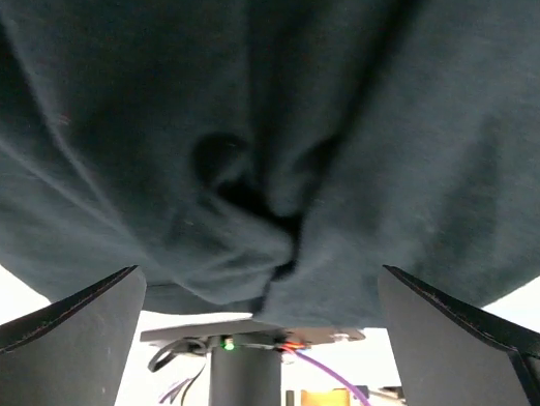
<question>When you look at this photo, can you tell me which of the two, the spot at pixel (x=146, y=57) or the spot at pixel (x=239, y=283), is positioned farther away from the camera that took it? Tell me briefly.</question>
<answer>The spot at pixel (x=239, y=283), by depth.</answer>
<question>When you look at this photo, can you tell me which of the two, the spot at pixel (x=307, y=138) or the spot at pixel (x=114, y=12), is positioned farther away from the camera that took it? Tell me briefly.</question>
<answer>The spot at pixel (x=307, y=138), by depth.</answer>
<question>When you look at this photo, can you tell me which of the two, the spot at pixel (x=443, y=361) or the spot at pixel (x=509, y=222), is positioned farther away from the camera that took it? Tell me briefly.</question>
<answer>The spot at pixel (x=509, y=222), by depth.</answer>
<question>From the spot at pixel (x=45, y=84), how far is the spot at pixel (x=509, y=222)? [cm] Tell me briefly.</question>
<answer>Roughly 14.5 centimetres in a straight line.</answer>
